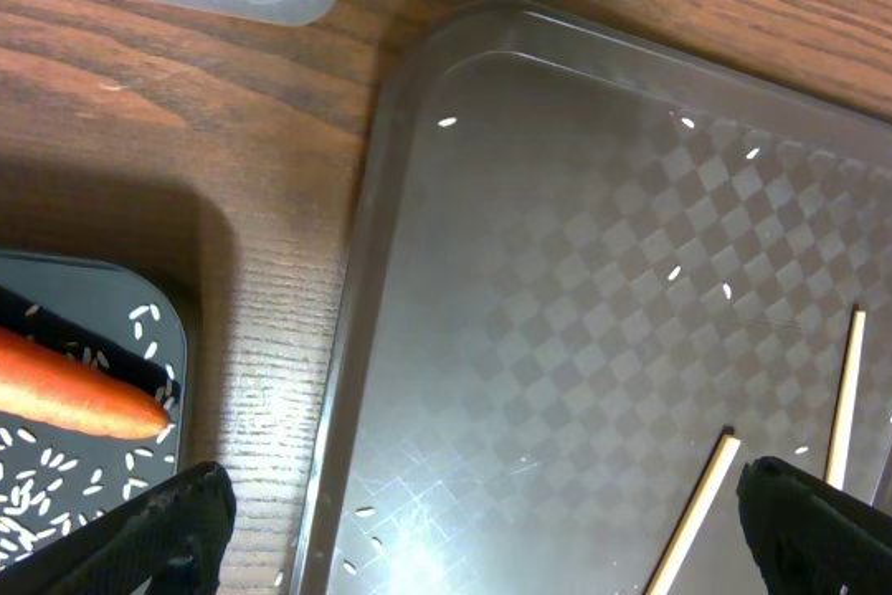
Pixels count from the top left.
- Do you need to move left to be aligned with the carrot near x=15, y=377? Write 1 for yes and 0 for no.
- 1
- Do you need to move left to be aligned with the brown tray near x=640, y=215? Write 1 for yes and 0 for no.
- 0
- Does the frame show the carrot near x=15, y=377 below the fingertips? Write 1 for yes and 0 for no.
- 0
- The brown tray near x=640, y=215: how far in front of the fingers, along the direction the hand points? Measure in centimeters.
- 14.5 centimeters
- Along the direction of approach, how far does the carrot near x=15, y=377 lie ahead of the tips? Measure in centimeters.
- 6.8 centimeters
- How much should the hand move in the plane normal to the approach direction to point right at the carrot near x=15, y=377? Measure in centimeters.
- left 14.8 centimeters, then down 2.4 centimeters
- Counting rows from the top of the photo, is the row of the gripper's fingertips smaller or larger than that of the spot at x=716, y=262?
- larger
